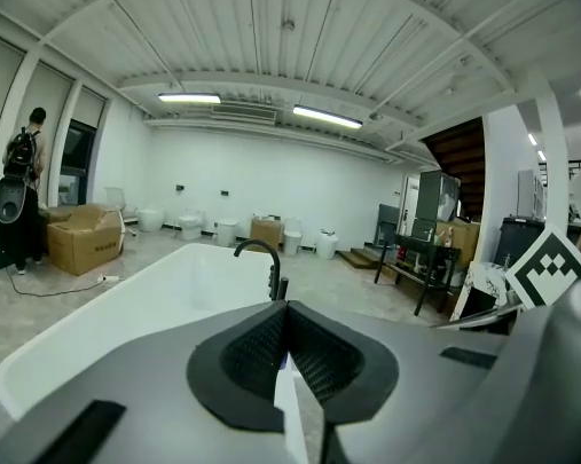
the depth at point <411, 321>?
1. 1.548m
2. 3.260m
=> 1
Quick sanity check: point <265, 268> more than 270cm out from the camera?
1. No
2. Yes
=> 1
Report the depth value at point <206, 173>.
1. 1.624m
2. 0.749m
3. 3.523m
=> 3
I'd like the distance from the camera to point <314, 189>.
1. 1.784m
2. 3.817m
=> 2
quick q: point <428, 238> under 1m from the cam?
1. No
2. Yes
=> 1
